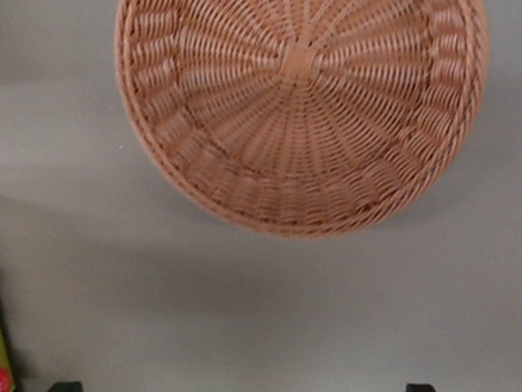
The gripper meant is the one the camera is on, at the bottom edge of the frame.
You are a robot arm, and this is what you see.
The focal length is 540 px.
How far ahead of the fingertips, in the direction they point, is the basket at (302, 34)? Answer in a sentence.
Only counting the approach direction, the basket at (302, 34) is forward of the fingertip plane by 32.2 cm.

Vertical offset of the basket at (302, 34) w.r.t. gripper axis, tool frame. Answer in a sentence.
Seen from the wrist camera, the basket at (302, 34) sits off the gripper axis vertically, at 15.5 cm up.

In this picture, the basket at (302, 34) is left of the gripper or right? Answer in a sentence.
In this image, the basket at (302, 34) sits on the gripper's right.

